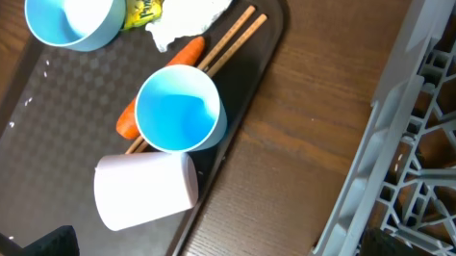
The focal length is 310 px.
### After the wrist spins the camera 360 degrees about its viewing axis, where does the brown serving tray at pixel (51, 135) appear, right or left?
Left.

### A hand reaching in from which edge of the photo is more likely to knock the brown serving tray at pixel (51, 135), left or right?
Left.

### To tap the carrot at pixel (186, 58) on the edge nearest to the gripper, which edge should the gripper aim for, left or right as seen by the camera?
Right.

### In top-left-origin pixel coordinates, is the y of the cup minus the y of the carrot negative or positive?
Positive.

